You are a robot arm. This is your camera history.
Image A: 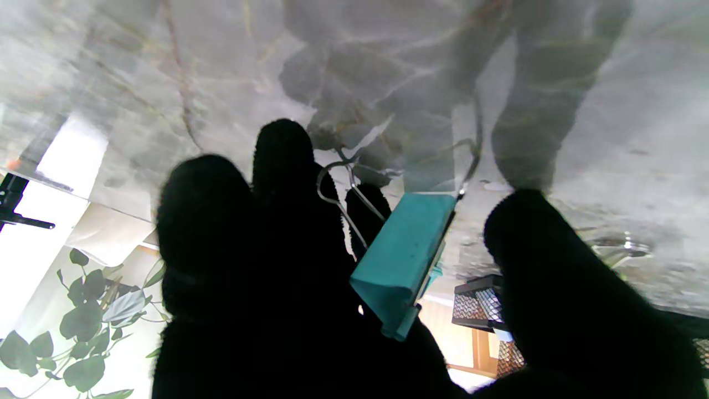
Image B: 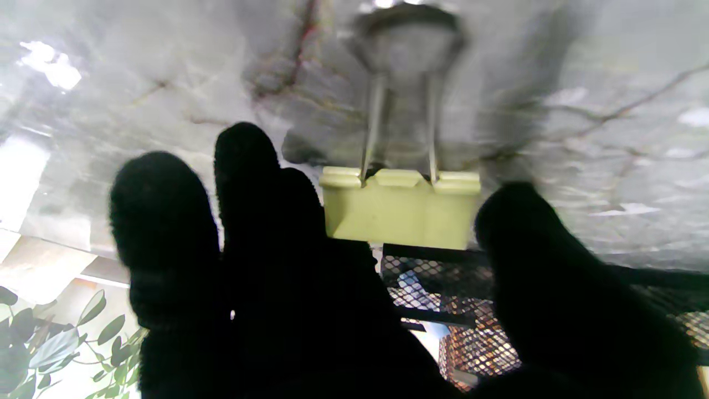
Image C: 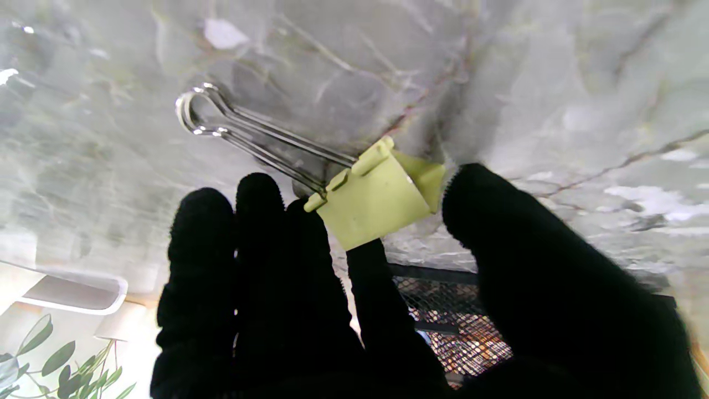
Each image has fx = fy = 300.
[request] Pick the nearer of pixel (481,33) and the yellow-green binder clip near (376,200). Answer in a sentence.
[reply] The nearer one is pixel (481,33).
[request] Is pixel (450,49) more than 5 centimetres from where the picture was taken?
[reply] yes
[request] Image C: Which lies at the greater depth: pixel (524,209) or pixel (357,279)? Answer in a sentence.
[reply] Pixel (357,279) is the farther one.
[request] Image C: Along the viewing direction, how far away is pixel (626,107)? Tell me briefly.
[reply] 7.4 centimetres from the camera.
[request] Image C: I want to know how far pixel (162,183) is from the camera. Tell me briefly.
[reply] Roughly 13.6 centimetres from the viewpoint.
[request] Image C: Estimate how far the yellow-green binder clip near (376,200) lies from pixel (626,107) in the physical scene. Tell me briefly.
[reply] Roughly 6.9 centimetres.
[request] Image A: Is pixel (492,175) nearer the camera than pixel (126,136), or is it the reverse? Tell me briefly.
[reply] Looks like pixel (492,175).
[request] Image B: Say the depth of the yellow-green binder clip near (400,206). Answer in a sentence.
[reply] The yellow-green binder clip near (400,206) sits about 10.8 centimetres away.
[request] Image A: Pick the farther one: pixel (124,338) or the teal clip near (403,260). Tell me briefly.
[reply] Pixel (124,338).
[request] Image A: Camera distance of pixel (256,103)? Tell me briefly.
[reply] Somewhere near 9.2 centimetres.
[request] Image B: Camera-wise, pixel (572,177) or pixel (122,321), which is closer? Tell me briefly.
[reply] Pixel (572,177), it seems.
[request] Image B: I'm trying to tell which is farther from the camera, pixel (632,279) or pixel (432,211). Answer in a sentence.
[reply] Pixel (632,279) is the more distant one.
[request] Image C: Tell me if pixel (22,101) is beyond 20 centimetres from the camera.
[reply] no
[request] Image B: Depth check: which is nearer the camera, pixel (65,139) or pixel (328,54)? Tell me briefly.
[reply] Going with pixel (328,54).
